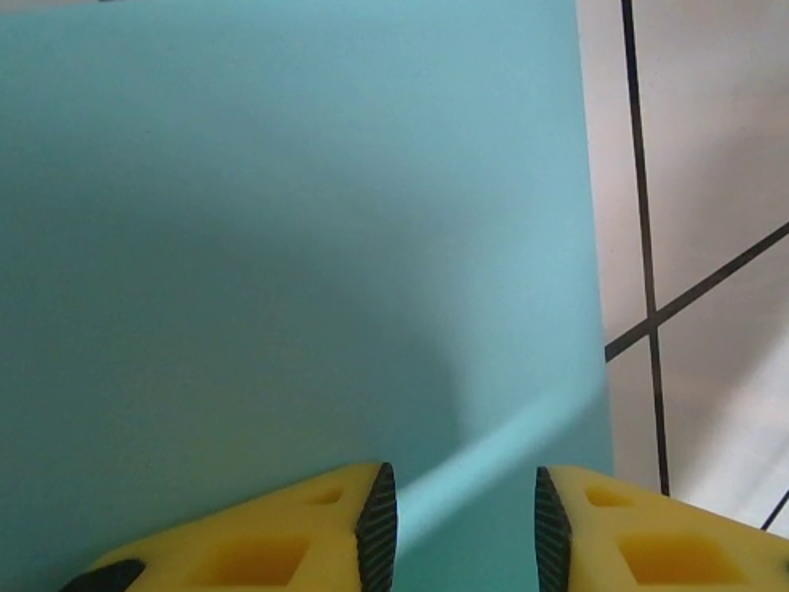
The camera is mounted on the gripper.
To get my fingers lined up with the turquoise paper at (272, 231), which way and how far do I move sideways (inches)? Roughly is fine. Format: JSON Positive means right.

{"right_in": -1}

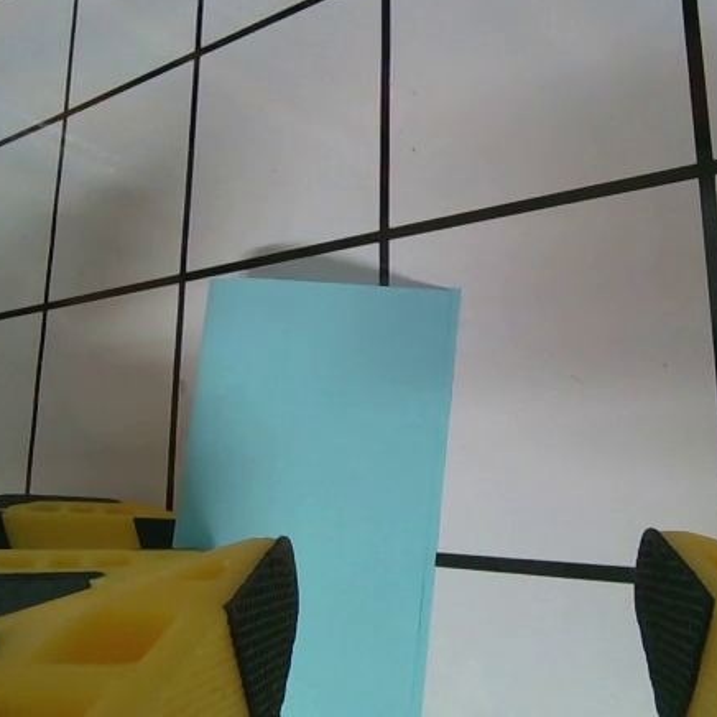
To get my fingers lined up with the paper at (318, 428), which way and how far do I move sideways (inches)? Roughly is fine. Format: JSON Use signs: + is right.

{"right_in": -2}

